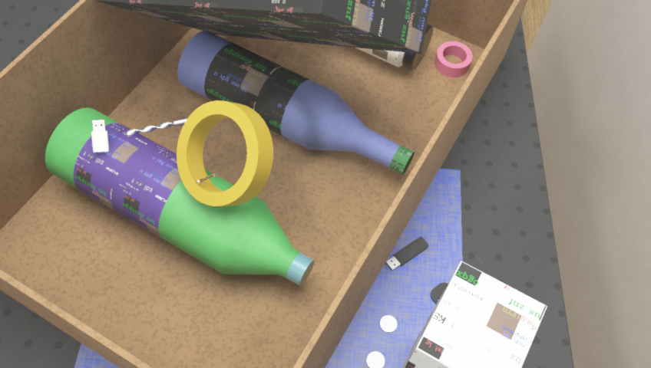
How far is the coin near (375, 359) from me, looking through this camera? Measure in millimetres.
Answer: Approx. 638 millimeters.
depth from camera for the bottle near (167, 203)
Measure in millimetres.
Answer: Approx. 629 millimeters.
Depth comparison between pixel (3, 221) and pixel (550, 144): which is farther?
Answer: Pixel (550, 144).
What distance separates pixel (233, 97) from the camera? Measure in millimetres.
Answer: Approx. 735 millimeters.
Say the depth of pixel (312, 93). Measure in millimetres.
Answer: Approx. 712 millimeters.
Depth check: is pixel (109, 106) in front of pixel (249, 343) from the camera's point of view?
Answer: No.
